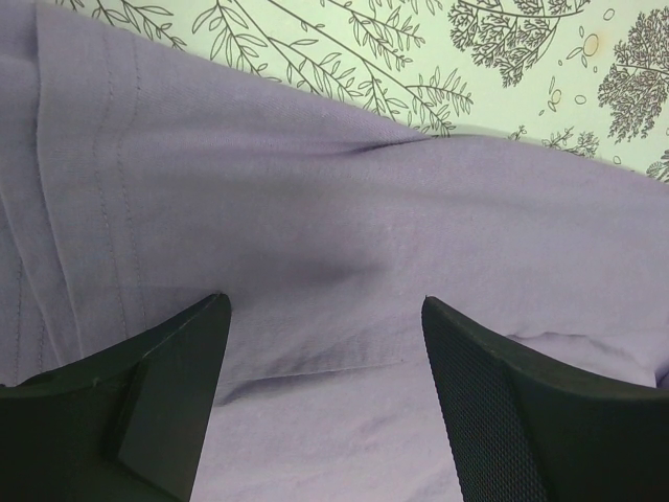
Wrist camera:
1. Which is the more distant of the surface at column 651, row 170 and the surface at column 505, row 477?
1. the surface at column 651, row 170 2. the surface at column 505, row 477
1.
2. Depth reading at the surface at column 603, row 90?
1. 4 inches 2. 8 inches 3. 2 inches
2.
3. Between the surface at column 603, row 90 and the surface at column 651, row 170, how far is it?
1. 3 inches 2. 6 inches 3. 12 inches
1.
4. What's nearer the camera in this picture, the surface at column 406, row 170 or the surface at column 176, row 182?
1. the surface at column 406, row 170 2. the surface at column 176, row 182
2.
